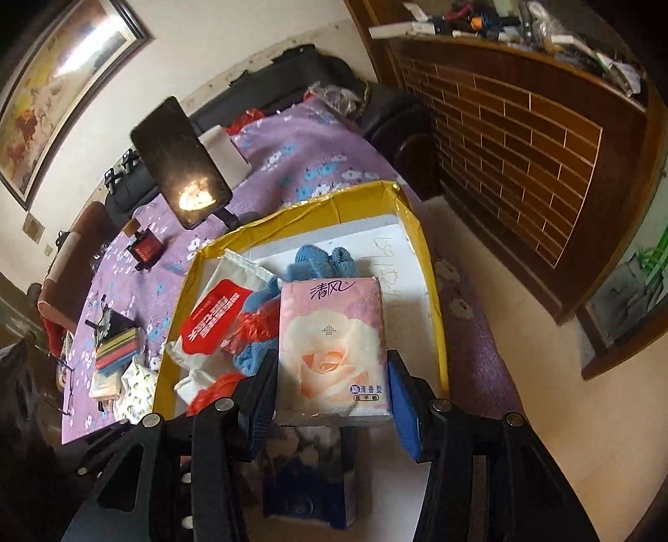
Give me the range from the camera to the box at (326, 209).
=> That's 8.4 inches.
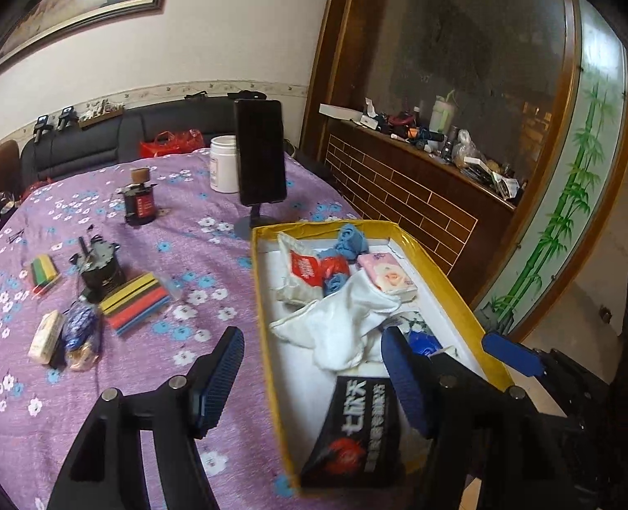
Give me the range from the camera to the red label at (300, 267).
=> That's 11.3 inches.
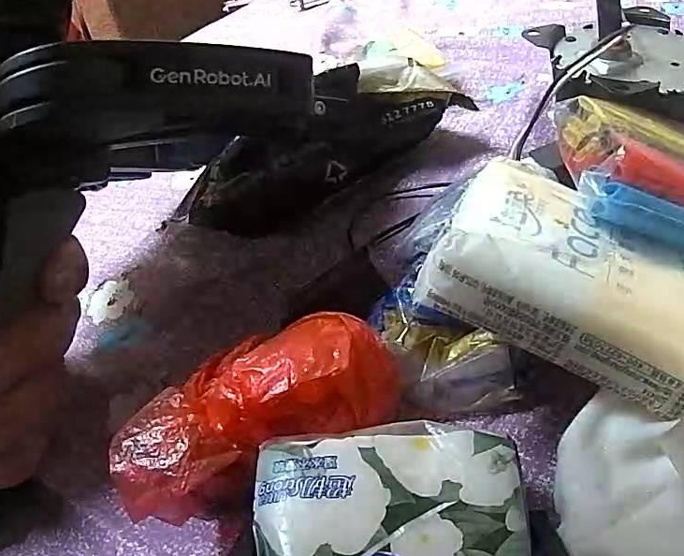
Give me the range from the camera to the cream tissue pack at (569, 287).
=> That's 4.1 inches.
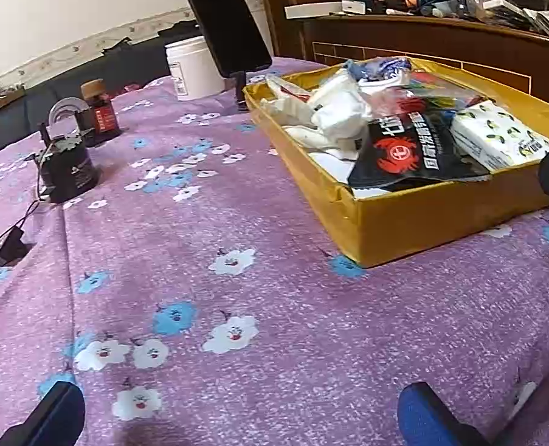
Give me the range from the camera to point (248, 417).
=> That's 4.8 inches.
